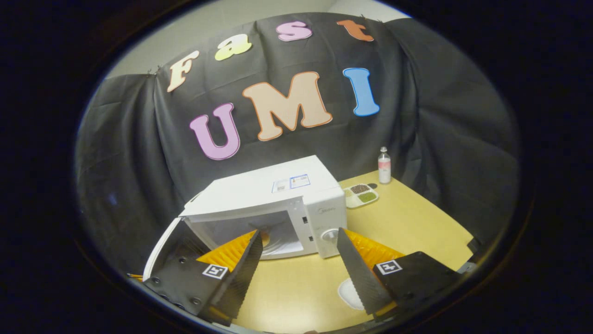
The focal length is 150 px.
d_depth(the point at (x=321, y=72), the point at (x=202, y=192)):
11 cm.
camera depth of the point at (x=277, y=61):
53 cm.
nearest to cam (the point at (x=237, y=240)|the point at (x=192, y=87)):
The point at (x=237, y=240).
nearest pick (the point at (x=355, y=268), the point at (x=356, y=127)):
The point at (x=355, y=268).
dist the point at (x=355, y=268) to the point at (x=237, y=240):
10 cm.
